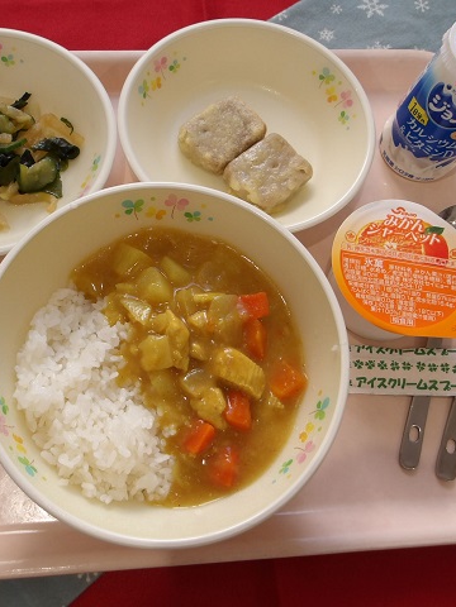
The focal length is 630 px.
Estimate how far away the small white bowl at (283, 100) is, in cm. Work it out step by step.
Edges: (117, 125), (374, 125)
Physical size ≈ 15.0 cm
Size in the image = 374 - 117 = 257 px
Distance from the camera = focal length * physical size / size in the image = 630 * 15.0 / 257 = 36.8 cm
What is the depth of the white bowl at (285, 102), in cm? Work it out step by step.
Edges: (118, 128), (375, 128)
Physical size ≈ 15.0 cm
Size in the image = 375 - 118 = 257 px
Distance from the camera = focal length * physical size / size in the image = 630 * 15.0 / 257 = 36.8 cm
